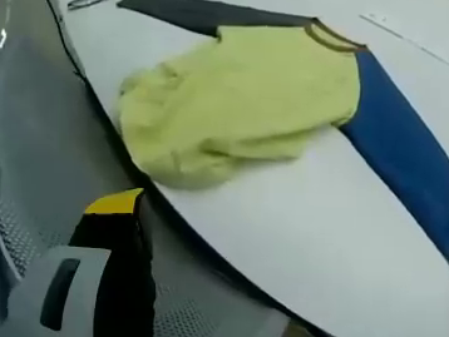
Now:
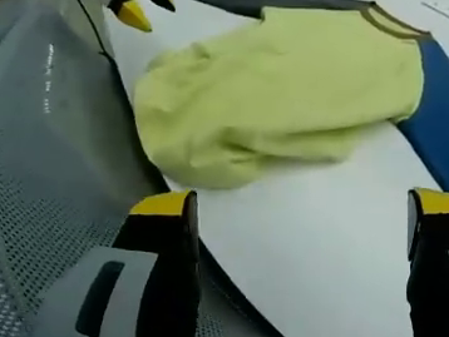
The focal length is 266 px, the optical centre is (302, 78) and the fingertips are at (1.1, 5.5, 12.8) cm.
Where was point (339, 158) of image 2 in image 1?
[296, 158]
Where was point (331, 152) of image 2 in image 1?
[289, 152]
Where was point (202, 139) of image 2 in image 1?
[185, 149]
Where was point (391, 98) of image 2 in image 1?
[334, 105]
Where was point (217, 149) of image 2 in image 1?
[200, 156]
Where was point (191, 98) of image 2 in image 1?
[168, 114]
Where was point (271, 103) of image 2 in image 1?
[236, 115]
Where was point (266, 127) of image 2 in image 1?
[238, 136]
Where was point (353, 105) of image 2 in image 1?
[303, 114]
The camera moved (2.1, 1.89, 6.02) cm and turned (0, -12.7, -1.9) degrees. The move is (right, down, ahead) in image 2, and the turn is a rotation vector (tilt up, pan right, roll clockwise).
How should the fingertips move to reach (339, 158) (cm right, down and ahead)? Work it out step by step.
Same point in image 1: (296, 158)
Lens distortion: too large to triangulate
Estimated depth ≈ 24.1 cm
Right of the camera ≈ 3.5 cm
Down from the camera ≈ 7.6 cm
From the fingertips = (right, down, depth) - fingertips = (3.5, 7.6, 24.1) - (1.1, 5.5, 12.8) = (2.4, 2.1, 11.3) cm
Between the fingers? no
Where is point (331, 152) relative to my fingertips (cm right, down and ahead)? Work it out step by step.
Same point in image 1: (289, 152)
Lens distortion: too large to triangulate
Estimated depth ≈ 23.8 cm
Right of the camera ≈ 2.7 cm
Down from the camera ≈ 6.8 cm
From the fingertips = (right, down, depth) - fingertips = (2.7, 6.8, 23.8) - (1.1, 5.5, 12.8) = (1.6, 1.3, 11.0) cm
Between the fingers? no
